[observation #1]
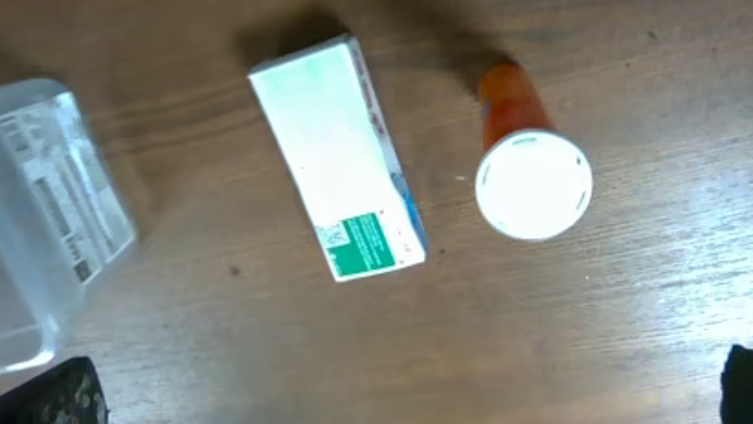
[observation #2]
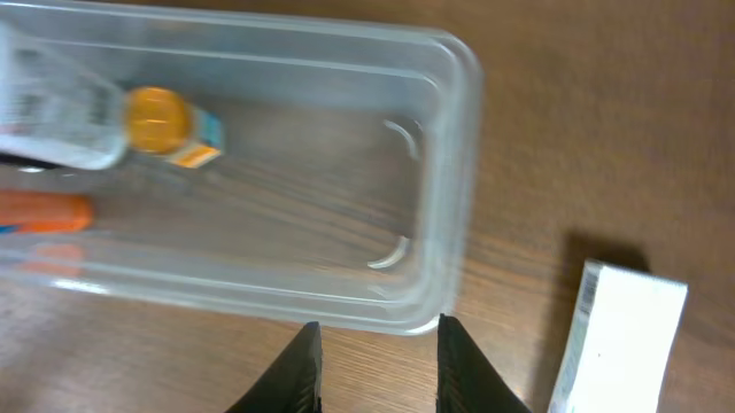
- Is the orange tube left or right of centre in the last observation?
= left
